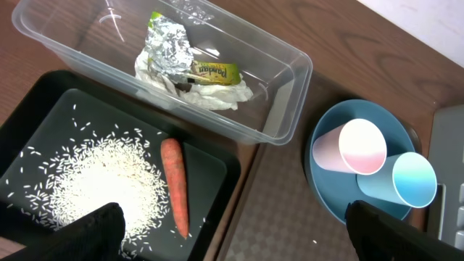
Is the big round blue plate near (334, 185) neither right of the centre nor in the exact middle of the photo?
No.
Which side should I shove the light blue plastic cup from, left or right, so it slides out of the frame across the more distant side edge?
Right.
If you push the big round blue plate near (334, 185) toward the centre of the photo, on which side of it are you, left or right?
Right.
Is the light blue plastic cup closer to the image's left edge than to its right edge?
No.
